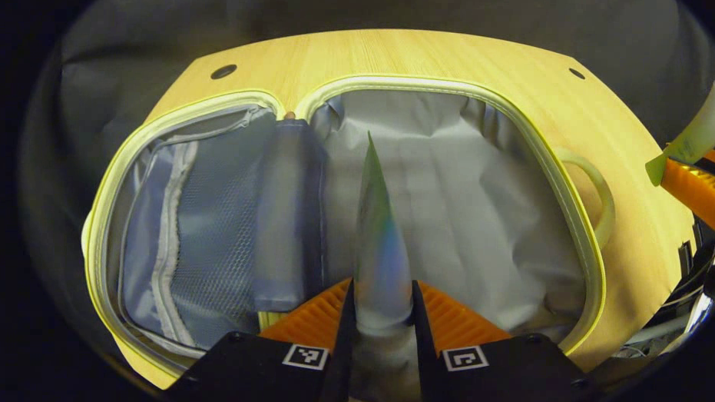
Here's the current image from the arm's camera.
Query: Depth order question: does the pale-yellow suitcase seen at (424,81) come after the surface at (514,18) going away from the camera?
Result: no
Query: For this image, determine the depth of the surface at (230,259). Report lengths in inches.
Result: 7.8
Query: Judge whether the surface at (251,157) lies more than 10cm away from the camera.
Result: yes
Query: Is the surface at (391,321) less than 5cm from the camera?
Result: no
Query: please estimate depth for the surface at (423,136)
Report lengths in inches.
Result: 10.8
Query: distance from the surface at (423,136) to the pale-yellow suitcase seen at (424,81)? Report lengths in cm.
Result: 7.4
